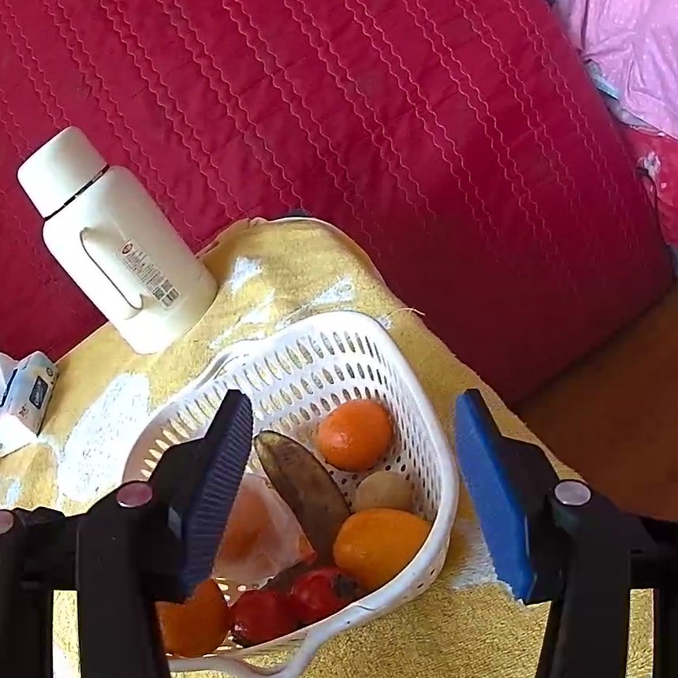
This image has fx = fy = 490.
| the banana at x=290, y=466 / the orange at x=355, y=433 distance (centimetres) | 3.8 |
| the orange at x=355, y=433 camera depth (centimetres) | 24.0 |
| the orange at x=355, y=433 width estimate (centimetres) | 4.1 |
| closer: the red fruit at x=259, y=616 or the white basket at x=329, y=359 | red fruit |
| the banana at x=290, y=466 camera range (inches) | 9.2 |
